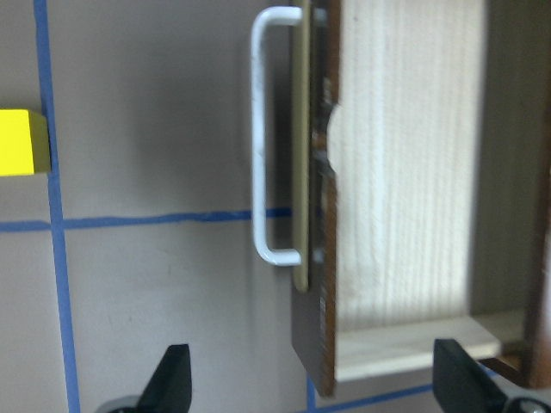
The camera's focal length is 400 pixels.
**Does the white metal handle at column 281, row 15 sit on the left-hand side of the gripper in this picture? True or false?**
True

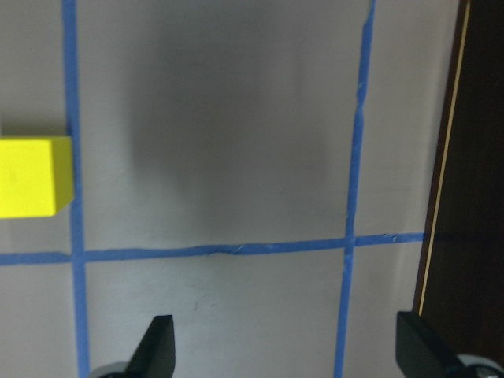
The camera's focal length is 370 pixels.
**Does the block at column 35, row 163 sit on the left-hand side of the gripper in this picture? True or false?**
True

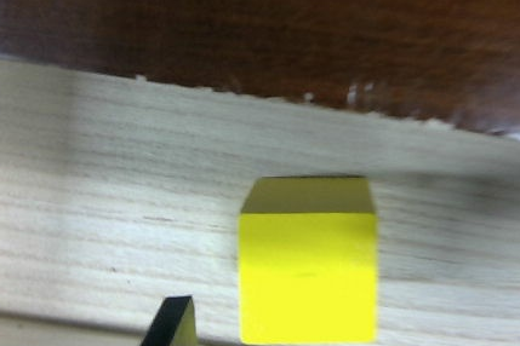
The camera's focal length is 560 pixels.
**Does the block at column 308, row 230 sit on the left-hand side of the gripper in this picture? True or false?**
True

